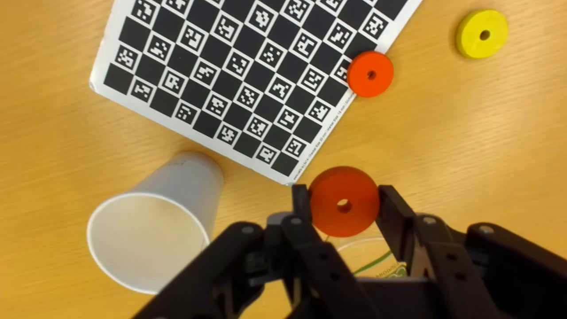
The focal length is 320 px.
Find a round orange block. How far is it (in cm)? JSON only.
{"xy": [370, 68], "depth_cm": 25.8}
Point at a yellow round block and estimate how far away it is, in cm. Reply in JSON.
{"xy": [483, 28], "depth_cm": 24.9}
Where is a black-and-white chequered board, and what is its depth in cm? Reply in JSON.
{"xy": [225, 68], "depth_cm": 26.7}
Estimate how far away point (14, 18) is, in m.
0.272
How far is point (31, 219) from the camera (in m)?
0.359
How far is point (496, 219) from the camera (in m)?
0.334
